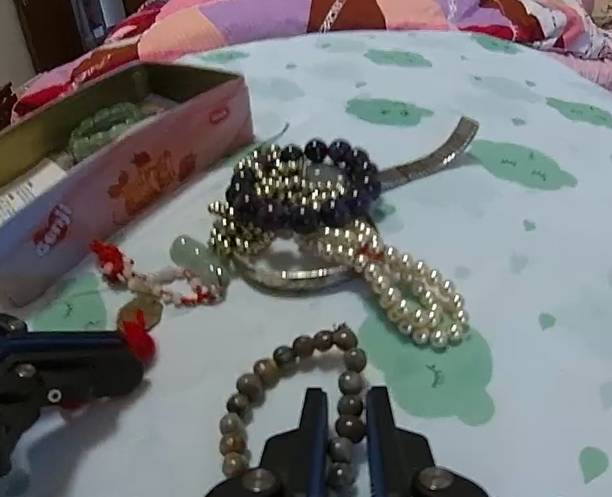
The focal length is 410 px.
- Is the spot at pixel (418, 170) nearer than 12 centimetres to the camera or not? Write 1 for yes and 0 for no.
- 0
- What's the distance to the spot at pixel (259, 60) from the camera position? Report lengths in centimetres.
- 40.3 centimetres
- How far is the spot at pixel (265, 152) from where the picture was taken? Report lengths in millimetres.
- 225 millimetres
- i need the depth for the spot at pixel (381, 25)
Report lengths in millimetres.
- 848 millimetres
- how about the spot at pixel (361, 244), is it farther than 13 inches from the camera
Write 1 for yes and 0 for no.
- 0
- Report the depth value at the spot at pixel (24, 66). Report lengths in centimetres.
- 250.5 centimetres
